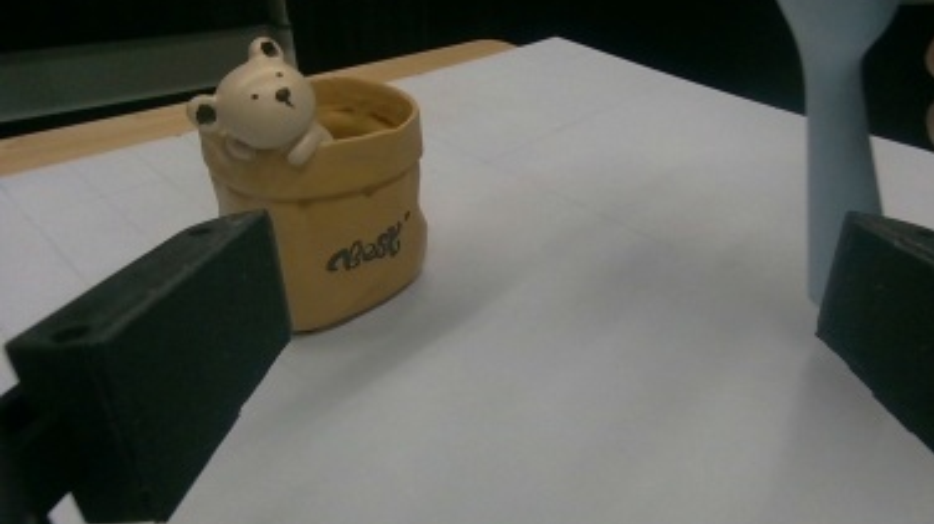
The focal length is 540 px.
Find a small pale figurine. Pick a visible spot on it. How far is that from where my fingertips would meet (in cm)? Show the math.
Where the fingertips would meet: at (551, 241), depth ≈ 10.8 cm
Small pale figurine: at (257, 110), depth ≈ 15.3 cm
Ahead = object depth - fingertip depth = 15.3 - 10.8 = 4.5 cm
Right of the fingertips ≈ -8.2 cm
Down from the fingertips ≈ -3.9 cm
Straight-line distance = sqrt(ahead^2 + right^2 + down^2) = sqrt(4.5^2 + (-8.2)^2 + (-3.9)^2) = 10.1 cm
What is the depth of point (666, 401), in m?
0.203
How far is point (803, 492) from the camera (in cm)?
17.8
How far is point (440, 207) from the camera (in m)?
0.298
